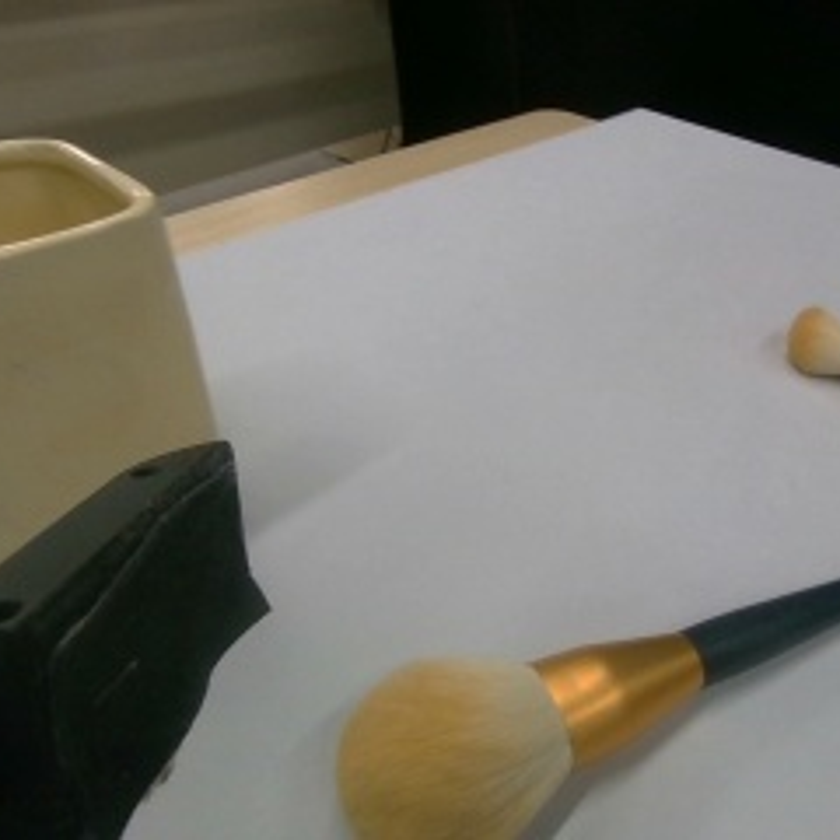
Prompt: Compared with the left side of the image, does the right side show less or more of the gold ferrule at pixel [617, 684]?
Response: more

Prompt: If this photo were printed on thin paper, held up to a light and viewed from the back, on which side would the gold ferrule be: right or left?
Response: left

